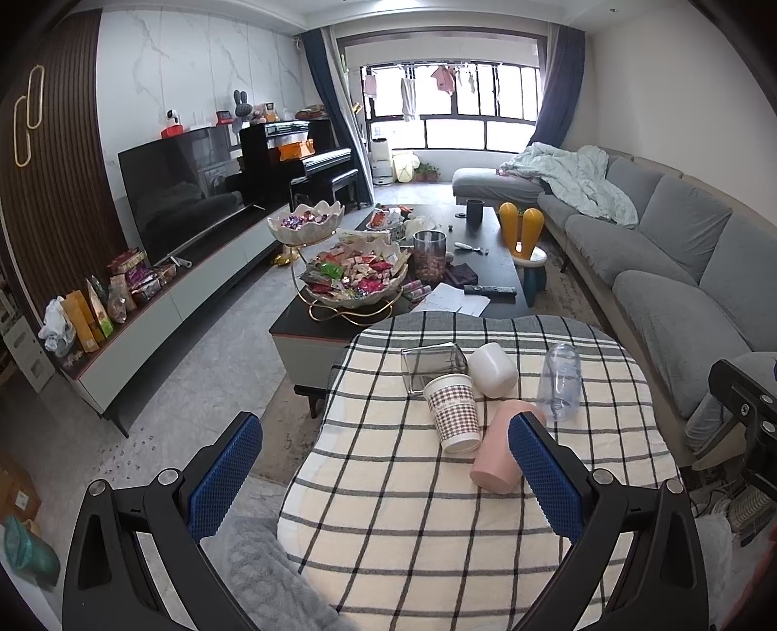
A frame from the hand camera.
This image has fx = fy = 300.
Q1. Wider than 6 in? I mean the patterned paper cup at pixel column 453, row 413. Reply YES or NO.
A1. NO

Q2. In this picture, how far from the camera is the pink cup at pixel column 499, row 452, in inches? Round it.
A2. about 12 in

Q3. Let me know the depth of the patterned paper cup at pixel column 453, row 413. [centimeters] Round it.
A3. about 36 cm

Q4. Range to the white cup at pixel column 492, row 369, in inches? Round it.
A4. about 16 in

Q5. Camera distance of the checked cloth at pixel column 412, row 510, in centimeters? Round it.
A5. about 31 cm

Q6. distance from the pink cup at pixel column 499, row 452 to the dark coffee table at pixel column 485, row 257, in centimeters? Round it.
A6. about 86 cm

